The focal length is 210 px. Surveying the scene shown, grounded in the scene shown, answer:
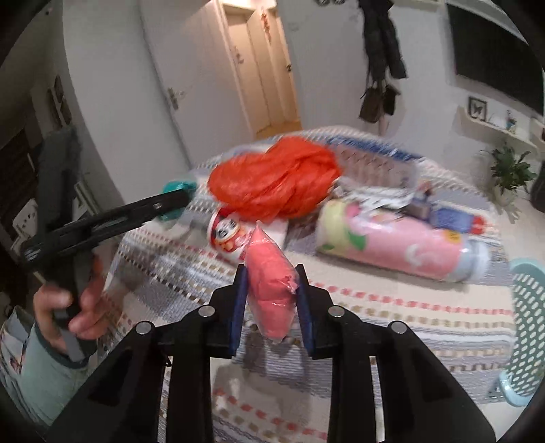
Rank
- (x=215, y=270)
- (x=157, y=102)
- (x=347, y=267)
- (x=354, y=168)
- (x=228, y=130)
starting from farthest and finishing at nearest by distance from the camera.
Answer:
(x=228, y=130) > (x=157, y=102) > (x=354, y=168) > (x=215, y=270) > (x=347, y=267)

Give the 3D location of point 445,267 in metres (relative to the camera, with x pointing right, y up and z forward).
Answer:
(0.144, -0.038, 0.128)

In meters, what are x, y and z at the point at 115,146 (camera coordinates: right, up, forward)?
(-1.116, 0.539, 1.119)

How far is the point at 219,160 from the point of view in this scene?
0.421 metres

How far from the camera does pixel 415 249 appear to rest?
0.459ft

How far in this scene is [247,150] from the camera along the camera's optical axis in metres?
0.437

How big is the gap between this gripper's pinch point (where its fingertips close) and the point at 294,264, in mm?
84

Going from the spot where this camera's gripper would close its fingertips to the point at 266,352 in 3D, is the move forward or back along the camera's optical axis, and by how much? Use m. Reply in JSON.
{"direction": "forward", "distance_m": 0.020}

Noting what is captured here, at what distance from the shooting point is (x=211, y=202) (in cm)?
31.6

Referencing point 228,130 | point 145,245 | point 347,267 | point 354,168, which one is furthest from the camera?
point 228,130

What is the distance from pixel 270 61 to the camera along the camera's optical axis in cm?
260.3

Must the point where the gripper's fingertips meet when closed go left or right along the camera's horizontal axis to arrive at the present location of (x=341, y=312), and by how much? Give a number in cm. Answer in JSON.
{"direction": "right", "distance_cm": 2.8}

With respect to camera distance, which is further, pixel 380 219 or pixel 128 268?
pixel 128 268

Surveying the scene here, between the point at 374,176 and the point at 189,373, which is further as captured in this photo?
the point at 374,176

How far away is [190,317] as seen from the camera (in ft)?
0.238

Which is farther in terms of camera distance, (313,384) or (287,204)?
(287,204)

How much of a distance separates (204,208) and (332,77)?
1.641 meters

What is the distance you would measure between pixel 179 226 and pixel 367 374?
30.3cm

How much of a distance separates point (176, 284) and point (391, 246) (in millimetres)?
227

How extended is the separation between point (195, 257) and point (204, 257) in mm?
14

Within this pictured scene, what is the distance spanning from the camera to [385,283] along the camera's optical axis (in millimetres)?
169

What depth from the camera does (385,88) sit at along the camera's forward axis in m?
1.019

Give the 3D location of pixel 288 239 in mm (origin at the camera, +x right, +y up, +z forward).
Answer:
(19, -20, 235)

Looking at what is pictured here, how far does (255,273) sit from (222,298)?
30mm

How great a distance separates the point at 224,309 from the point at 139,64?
1.817m

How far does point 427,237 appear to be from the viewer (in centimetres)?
13.1

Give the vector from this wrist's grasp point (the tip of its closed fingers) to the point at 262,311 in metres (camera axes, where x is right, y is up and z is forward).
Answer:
(-0.006, -0.013, -0.021)
